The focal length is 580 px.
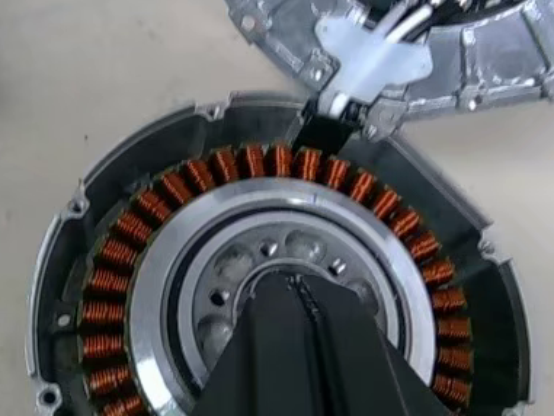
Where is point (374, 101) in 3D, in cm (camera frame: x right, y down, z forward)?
(2.0, -2.2, 12.4)

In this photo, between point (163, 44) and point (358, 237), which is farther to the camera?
point (163, 44)

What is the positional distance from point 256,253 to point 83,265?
0.034m

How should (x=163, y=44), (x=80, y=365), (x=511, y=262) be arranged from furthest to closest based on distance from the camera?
(x=163, y=44) > (x=511, y=262) > (x=80, y=365)

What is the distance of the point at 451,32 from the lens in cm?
11.8

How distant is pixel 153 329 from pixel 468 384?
6.3cm

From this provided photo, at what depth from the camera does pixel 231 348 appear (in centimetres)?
7.6

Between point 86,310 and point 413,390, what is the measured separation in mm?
61

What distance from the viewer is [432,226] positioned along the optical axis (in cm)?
12.9

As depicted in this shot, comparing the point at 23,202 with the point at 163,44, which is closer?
the point at 23,202

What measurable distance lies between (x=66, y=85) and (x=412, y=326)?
4.01 inches

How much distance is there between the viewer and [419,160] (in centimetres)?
12.7

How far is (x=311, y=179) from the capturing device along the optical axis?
0.126 meters

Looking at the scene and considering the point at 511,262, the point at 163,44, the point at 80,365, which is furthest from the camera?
the point at 163,44

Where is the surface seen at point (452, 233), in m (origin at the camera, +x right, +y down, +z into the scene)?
(0.038, 0.006, 0.127)

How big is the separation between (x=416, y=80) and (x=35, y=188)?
0.291ft

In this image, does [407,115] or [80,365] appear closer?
[80,365]

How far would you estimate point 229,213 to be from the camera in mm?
116

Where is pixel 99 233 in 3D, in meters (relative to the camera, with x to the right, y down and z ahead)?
(-0.035, 0.005, 0.111)

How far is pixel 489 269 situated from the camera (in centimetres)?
12.2

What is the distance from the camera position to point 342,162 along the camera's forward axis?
13.0cm

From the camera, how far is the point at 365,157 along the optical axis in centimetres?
13.1

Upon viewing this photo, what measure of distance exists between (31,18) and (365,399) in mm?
135
